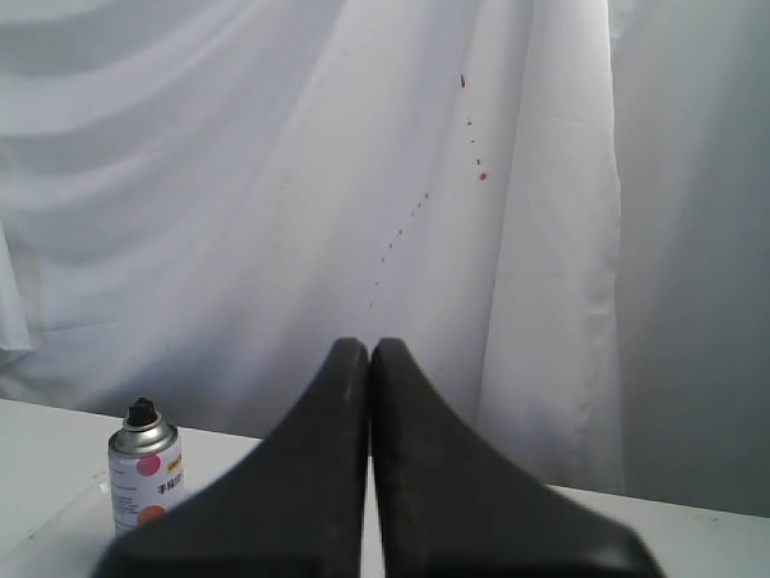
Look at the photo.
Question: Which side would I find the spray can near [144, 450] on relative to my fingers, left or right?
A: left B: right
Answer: A

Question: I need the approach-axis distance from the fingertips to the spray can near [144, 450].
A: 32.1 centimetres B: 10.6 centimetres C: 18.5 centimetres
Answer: A

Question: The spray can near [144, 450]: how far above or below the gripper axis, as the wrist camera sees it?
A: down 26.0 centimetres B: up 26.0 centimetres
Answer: A

